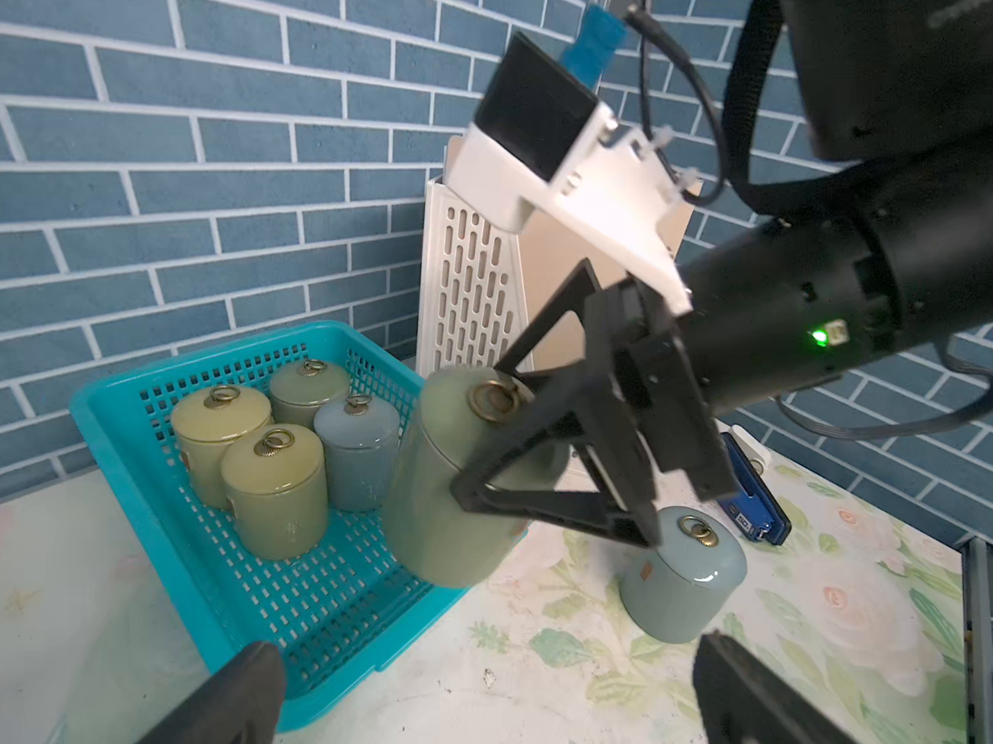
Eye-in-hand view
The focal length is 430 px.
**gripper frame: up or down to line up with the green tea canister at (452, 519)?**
Down

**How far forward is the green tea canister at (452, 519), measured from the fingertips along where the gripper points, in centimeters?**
8.1 cm

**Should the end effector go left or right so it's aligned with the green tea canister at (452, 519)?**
Left

